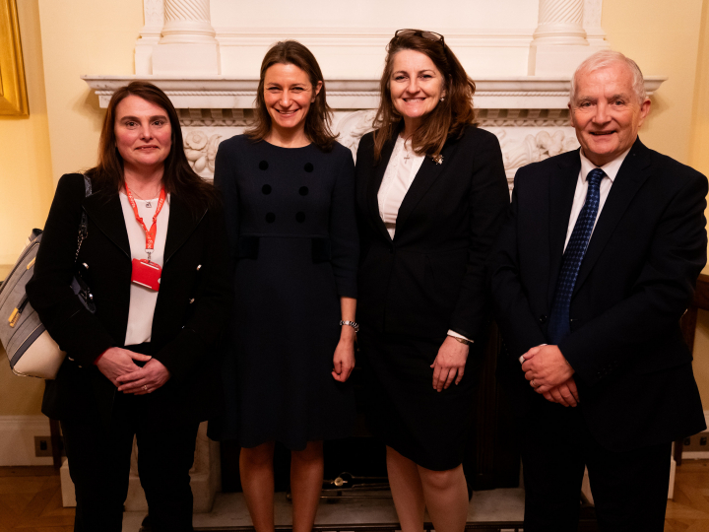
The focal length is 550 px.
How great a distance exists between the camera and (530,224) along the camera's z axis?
1.59 m

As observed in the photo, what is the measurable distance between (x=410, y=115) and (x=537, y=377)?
2.94 ft

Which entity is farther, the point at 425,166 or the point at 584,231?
the point at 425,166

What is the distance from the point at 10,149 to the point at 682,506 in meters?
3.83

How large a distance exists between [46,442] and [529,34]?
131 inches

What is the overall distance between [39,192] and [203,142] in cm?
109

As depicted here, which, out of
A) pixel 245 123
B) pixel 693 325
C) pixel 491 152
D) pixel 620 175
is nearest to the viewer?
pixel 620 175

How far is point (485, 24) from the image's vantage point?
8.80 ft

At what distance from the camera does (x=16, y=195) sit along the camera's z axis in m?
2.88

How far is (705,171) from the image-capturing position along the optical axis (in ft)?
9.62

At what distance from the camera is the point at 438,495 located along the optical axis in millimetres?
1893

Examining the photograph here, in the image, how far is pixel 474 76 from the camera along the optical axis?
7.95 feet

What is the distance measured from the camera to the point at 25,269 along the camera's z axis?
1.67 meters

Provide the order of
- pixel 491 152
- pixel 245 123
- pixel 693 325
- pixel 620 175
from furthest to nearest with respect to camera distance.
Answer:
pixel 693 325 > pixel 245 123 > pixel 491 152 > pixel 620 175

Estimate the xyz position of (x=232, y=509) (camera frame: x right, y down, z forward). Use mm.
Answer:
(-589, 1180, 2668)

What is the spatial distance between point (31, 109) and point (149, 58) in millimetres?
799

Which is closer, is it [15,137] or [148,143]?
[148,143]

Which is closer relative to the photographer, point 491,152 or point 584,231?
point 584,231

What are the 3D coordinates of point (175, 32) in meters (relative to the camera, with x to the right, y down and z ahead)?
(-0.79, -1.03, 2.43)

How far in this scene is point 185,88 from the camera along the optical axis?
7.68 ft

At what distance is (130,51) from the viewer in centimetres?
255

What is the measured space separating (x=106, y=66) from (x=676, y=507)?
3435 millimetres

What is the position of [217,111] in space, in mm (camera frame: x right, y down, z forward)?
(-603, -676, 2416)
